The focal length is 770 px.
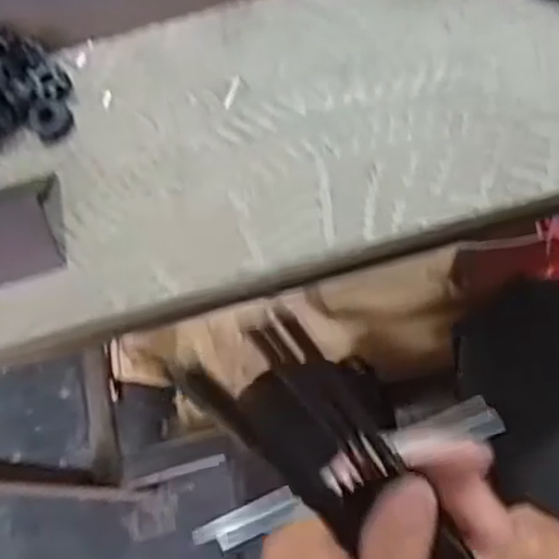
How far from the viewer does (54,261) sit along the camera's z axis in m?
0.394

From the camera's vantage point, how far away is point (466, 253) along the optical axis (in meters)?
1.072

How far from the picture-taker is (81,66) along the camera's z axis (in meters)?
0.425

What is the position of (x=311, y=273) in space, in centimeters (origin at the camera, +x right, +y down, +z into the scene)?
(1.6, -0.3, 36.8)

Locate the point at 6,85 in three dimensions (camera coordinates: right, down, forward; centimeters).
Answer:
(-12.9, -9.6, 40.7)

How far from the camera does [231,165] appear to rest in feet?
1.285

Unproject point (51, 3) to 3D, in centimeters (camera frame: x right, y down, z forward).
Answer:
(-11.6, -14.5, 42.9)

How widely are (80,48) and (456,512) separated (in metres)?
0.307

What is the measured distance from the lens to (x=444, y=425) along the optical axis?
0.247 m

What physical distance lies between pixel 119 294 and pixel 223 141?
0.090m

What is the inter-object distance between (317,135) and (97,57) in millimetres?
126

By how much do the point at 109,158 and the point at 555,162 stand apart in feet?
0.729

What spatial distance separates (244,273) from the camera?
37.1cm

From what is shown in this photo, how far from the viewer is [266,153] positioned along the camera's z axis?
38.9cm

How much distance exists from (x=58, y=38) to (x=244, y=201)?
0.450 ft

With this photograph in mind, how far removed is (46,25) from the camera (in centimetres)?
42.6

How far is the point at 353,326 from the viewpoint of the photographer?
107.6cm
